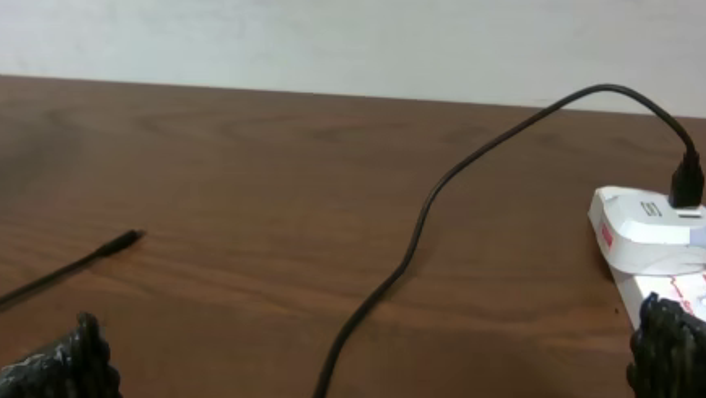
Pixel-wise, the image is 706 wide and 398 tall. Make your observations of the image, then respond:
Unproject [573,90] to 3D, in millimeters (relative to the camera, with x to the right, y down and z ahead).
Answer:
(246, -121, 576)

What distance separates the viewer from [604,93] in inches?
22.83

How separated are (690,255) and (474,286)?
12.7 centimetres

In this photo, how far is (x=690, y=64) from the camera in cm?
54.3

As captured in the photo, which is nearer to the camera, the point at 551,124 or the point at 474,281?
the point at 474,281

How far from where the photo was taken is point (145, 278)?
360 mm

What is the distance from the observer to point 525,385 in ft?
0.93

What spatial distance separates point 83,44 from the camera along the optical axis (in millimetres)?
636

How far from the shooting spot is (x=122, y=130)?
0.55 meters

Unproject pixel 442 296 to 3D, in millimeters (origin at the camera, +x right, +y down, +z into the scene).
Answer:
(58, 62, 341)

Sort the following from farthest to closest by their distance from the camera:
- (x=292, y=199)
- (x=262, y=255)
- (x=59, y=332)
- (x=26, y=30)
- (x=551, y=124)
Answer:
1. (x=26, y=30)
2. (x=551, y=124)
3. (x=292, y=199)
4. (x=262, y=255)
5. (x=59, y=332)

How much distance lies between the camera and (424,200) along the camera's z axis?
0.43 m

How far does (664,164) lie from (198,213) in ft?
1.35

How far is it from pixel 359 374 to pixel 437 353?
0.153 feet

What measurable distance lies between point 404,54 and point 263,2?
16.6 cm

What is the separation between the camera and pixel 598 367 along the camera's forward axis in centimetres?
29.1

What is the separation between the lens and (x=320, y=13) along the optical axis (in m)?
0.57

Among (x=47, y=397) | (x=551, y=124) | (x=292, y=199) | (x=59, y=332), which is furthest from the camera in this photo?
(x=551, y=124)

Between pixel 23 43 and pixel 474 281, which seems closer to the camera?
pixel 474 281

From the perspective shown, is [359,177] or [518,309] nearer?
[518,309]

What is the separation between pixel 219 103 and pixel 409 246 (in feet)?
1.06

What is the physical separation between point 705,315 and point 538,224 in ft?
0.44

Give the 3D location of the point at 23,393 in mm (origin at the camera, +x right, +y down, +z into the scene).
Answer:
(-46, 27, 76)
